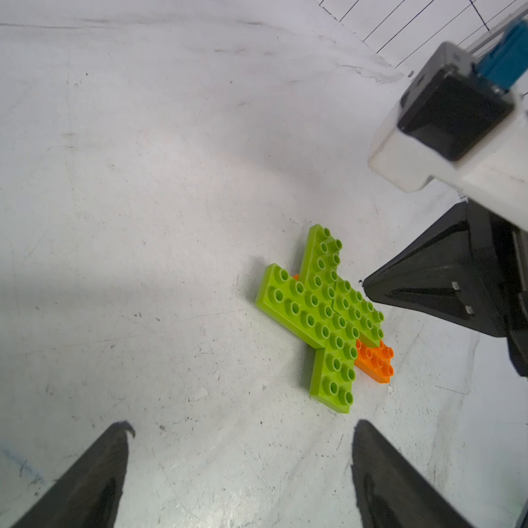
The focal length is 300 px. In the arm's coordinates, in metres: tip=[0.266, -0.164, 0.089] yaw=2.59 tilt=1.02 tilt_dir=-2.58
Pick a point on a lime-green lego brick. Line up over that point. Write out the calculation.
Lime-green lego brick: pixel (333, 376)
Where the gripper would land: (140, 419)
Error right in the image ≈ 0.131 m
Error up in the image ≈ 0.023 m
Image right, in the arm's axes = (cos(yaw), sin(yaw)) = (cos(2.59), sin(2.59)) = (-0.852, 0.524)
Image up, in the arm's axes = (-sin(yaw), cos(yaw)) = (-0.524, -0.852)
Move = error right × image right + error up × image up = 0.131 × (-0.852, 0.524) + 0.023 × (-0.524, -0.852) = (-0.124, 0.049) m
New position = tip + move = (0.266, -0.164) + (-0.124, 0.049) = (0.142, -0.115) m
Length of the move = √((-0.124)² + 0.049²) = 0.133 m
Lined up already (within 0.02 m)? 0.133 ≥ 0.02, so no
